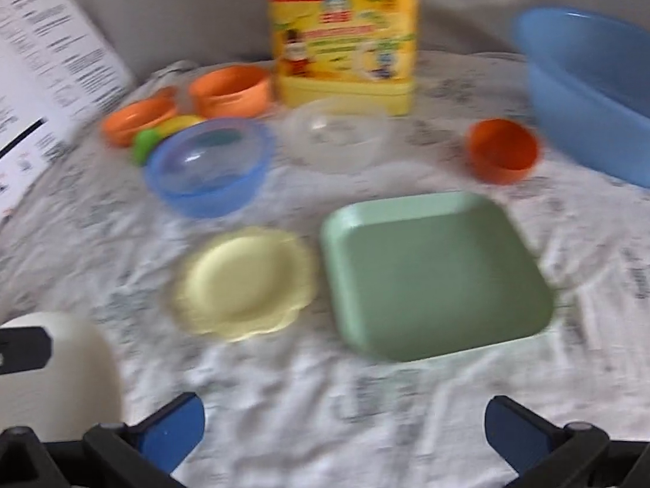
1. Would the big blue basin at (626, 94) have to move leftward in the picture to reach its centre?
Yes
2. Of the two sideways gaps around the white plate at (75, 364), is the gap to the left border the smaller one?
Yes
